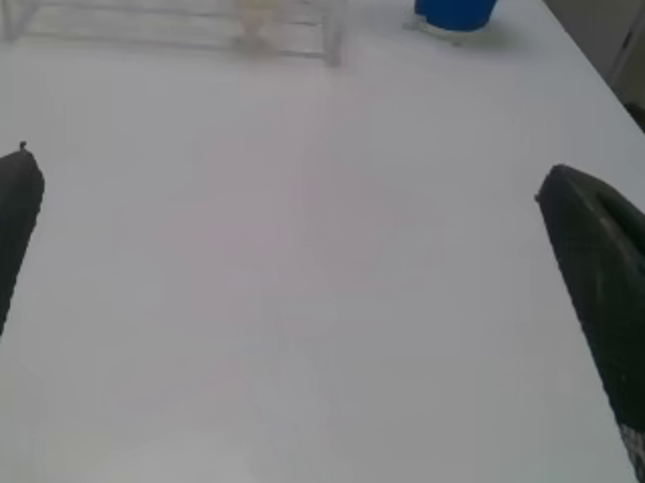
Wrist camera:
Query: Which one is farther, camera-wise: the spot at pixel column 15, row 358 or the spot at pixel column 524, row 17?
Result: the spot at pixel column 524, row 17
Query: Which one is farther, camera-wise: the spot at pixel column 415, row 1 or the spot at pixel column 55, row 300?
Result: the spot at pixel column 415, row 1
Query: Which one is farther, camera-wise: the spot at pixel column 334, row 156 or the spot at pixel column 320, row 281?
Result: the spot at pixel column 334, row 156
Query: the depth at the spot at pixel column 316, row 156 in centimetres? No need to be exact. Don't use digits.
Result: thirty-nine centimetres
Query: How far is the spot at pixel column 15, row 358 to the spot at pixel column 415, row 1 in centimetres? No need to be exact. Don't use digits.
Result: forty-one centimetres
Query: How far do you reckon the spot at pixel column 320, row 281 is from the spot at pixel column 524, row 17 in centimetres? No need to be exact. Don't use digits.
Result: thirty-seven centimetres
